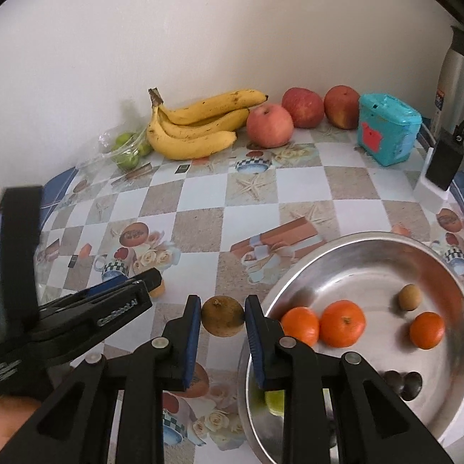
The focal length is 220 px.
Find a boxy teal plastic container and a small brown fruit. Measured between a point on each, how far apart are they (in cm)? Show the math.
Boxy teal plastic container: at (388, 124), depth ≈ 18.0 cm
Small brown fruit: at (222, 313), depth ≈ 11.9 cm
Gap in the image plane ≈ 28.1 cm
Depth gap = 18.0 − 11.9 = 6.1 cm
Straight-line distance = √(gap in the image plane² + depth gap²) = √(28.1² + 6.1²) = 28.8 cm
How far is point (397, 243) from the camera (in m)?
0.15
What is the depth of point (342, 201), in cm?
22.6
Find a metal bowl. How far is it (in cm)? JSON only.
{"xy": [364, 268], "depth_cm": 17.6}
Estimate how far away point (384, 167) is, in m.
0.23
